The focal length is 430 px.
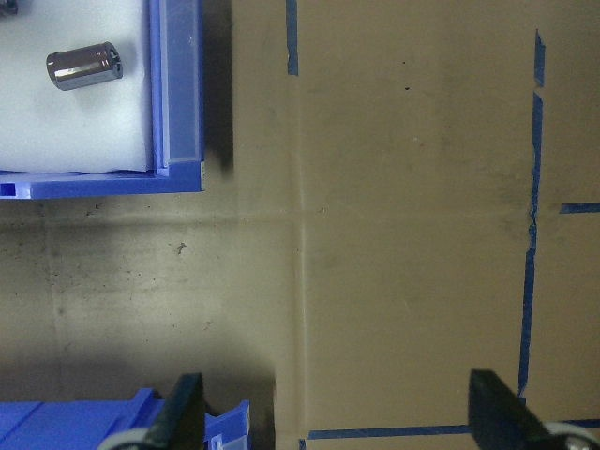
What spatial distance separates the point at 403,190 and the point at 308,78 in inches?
5.59

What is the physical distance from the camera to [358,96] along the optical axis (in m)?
0.414

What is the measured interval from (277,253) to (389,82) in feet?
0.651

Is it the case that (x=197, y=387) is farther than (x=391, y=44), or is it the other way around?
(x=391, y=44)

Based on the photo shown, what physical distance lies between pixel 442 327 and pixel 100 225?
1.183ft

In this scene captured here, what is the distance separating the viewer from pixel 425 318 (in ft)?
1.467

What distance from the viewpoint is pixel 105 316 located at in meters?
0.440

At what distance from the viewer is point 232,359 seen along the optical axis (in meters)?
0.449

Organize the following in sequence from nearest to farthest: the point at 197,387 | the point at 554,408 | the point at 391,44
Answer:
the point at 197,387 < the point at 391,44 < the point at 554,408

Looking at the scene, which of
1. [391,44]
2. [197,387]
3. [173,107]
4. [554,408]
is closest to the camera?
[197,387]

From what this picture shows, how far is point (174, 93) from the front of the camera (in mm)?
346

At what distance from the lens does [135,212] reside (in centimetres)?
42.5

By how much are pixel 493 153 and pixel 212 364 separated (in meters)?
0.354

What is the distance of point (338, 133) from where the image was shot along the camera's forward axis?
0.418m

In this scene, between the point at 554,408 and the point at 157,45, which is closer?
the point at 157,45

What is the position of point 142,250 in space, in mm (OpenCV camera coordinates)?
(-160, 26, 431)

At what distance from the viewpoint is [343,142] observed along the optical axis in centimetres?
42.0

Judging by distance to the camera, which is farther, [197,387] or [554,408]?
[554,408]

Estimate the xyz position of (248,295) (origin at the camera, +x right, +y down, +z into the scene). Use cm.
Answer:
(-5.6, 7.2, 44.0)

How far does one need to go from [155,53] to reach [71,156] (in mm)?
120

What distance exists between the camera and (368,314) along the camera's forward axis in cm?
44.5

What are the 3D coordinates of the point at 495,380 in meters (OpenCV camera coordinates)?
(0.060, 0.049, 0.135)

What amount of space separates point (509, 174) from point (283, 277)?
246 millimetres
